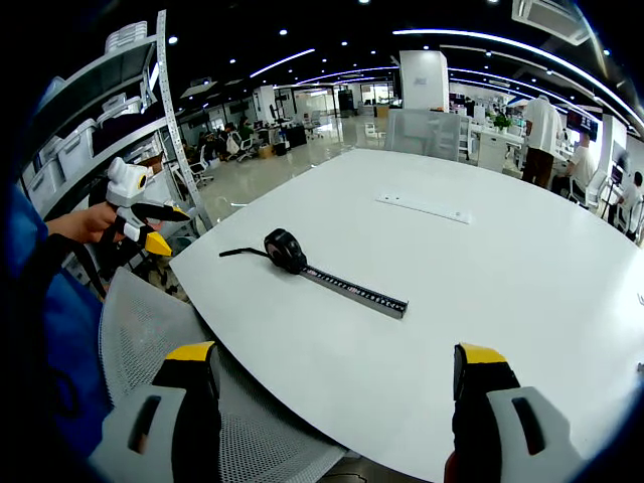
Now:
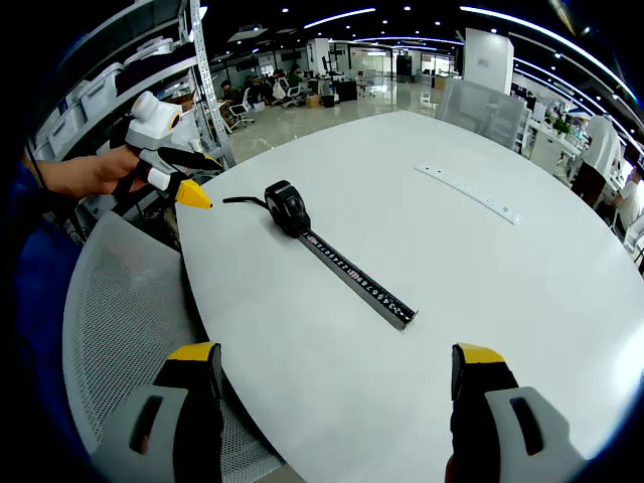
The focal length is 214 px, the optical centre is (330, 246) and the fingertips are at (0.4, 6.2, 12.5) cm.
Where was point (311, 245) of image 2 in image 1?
[312, 276]
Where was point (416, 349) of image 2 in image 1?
[414, 330]
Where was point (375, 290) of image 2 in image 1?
[372, 296]
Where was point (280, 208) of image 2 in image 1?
[281, 251]
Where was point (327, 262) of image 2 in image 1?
[329, 286]
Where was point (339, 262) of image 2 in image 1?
[339, 283]
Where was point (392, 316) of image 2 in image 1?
[391, 311]
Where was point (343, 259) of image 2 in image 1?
[341, 280]
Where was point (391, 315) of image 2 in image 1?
[390, 310]
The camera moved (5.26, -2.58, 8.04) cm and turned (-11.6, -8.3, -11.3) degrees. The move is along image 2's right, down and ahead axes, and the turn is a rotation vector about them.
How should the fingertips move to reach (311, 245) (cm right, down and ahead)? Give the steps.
Same point in image 1: (312, 276)
Lens distortion: small
Without the rotation = (312, 276) rotated by (11.6, 8.3, 11.3) degrees = (342, 232)
Shift in x = 342 - 311 = 31 px
Pixels from centre = 342 - 330 = 12 px
Depth = (focal length · move right - pixels from centre · move ahead) / shift = (214 · 5.26 - 12 · 8.04) / 31 = (1125.64 - 96.48) / 31 = 1029.16 / 31 = 33.2 cm
Right of the camera = (x - centre x) · depth / focal length = (311 - 330) · 33.2 / 214 = -2.9 cm
Down from the camera = (y - centre y) · depth / focal length = (245 - 246) · 33.2 / 214 = -0.2 cm
Offset = (right, down, depth) - fingertips = (-2.9, -0.2, 33.2) - (0.4, 6.2, 12.5) = (-3.3, -6.4, 20.7) cm
Between the fingers? no
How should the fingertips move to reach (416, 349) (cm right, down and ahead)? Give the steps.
Same point in image 1: (414, 330)
Lens distortion: large, but it mostly cancels out here
Without the rotation = (414, 330) rotated by (11.6, 8.3, 11.3) degrees = (431, 304)
Shift in y = 304 - 349 = -45 px
Pixels from centre = 304 - 246 = 58 px
Depth = (focal length · move down - pixels from centre · move ahead) / shift = (214 · (-2.58) - 58 · 8.04) / (-45) = (-552.12 - 466.32) / (-45) = -1018.44 / (-45) = 22.6 cm
Right of the camera ≈ 10.6 cm
Down from the camera ≈ 12.7 cm
Offset = (right, down, depth) - fingertips = (10.6, 12.7, 22.6) - (0.4, 6.2, 12.5) = (10.2, 6.5, 10.1) cm
Between the fingers? no
